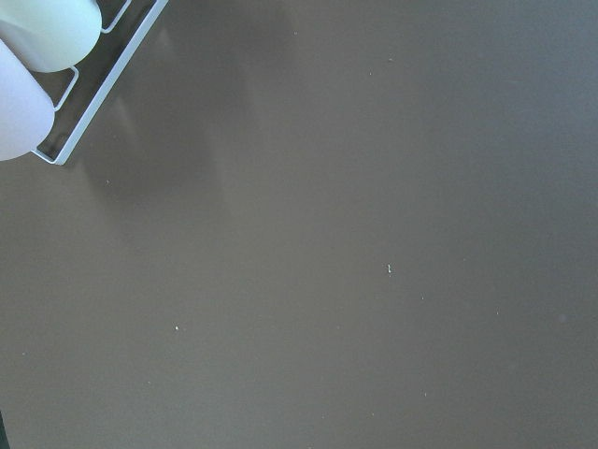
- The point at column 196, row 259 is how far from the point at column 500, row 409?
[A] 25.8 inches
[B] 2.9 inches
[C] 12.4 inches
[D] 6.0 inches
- C
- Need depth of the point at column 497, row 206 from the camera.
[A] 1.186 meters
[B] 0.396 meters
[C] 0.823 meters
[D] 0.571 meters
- B
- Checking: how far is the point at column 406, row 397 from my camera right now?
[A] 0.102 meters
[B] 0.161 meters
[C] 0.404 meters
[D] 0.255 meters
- C
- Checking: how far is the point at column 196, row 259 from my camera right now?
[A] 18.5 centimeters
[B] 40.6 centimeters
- B
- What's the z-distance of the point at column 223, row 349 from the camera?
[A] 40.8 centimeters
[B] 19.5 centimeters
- A
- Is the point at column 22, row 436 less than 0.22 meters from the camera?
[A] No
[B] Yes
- A
